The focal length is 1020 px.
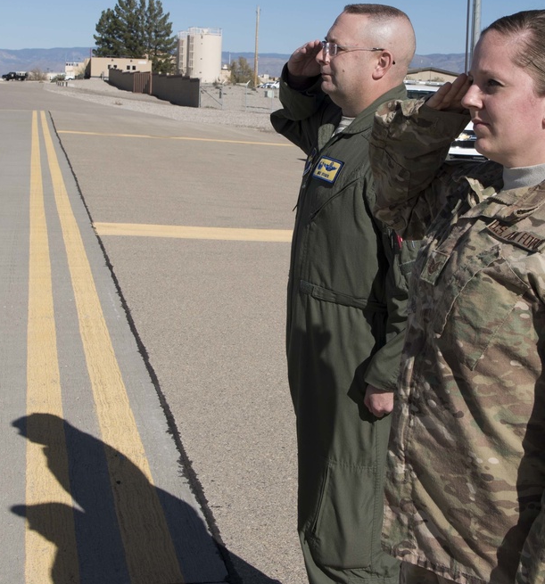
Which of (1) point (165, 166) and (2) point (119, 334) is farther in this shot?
(1) point (165, 166)

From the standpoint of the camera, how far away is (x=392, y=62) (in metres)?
2.91

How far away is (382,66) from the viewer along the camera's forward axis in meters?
2.90

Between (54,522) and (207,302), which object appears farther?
(207,302)

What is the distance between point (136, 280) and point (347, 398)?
5.54 metres

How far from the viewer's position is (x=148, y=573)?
361cm

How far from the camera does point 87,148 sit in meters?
19.5

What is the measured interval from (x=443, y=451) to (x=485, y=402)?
0.14 metres

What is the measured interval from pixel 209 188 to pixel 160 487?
1038 centimetres

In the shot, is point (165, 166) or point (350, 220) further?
point (165, 166)

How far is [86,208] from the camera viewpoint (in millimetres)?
11766

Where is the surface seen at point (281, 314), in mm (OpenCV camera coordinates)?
(65, 163, 7425)

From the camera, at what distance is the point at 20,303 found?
7.30m

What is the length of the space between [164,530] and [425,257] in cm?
225

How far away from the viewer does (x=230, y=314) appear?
7.40m

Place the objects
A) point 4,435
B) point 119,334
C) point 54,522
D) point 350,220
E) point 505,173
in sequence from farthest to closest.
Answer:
point 119,334 > point 4,435 > point 54,522 > point 350,220 > point 505,173

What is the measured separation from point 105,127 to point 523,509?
82.5 ft

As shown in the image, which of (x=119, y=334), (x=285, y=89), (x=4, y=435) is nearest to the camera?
(x=285, y=89)

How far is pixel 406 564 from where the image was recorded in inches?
83.9

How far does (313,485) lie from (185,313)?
4455mm

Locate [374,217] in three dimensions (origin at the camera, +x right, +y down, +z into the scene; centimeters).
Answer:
(28, -21, 279)

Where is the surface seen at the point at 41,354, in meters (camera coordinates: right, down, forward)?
(-1.38, 0.37, 6.13)

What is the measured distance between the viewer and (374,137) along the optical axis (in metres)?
2.26
